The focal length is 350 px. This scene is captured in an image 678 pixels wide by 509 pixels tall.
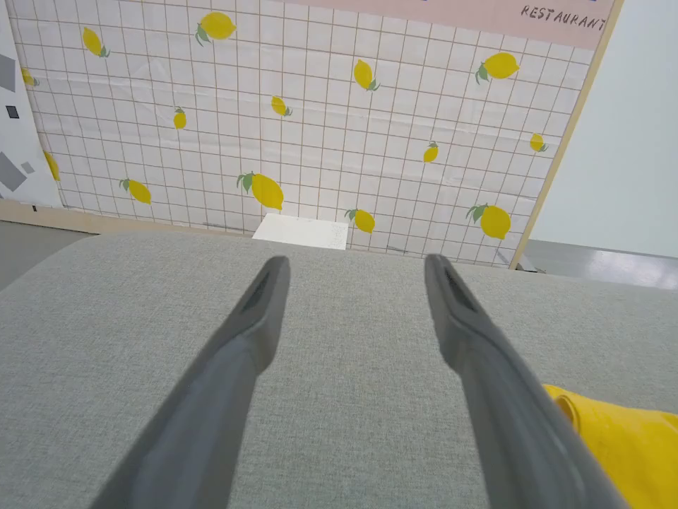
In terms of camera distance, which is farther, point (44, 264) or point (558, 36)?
point (558, 36)

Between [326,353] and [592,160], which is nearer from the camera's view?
[326,353]

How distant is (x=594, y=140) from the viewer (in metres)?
0.910

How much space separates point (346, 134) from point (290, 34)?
0.234 m

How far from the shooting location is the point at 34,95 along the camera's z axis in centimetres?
78.7

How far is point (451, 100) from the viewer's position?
2.412 ft

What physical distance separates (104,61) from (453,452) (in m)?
0.967

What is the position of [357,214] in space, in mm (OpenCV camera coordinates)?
(48, -106, 899)

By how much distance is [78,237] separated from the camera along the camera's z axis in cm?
97.3

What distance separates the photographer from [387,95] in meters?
0.739

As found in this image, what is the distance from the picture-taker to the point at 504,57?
68.6cm

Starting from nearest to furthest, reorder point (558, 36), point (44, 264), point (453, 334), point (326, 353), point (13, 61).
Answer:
point (453, 334)
point (326, 353)
point (44, 264)
point (558, 36)
point (13, 61)

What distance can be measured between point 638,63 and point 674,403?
0.951 meters

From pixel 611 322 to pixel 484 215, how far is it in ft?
1.915

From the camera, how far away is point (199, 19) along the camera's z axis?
26.92 inches

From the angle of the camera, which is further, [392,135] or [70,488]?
[392,135]

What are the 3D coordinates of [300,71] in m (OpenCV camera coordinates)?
(-0.083, -0.394, 0.725)

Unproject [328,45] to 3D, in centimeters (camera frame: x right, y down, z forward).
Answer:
(-2.2, -43.4, 69.5)

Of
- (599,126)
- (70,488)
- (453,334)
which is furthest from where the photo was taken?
(599,126)

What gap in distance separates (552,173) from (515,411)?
0.910m

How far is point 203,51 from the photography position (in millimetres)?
717

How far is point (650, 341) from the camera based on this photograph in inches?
12.00

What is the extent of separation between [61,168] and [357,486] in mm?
1092
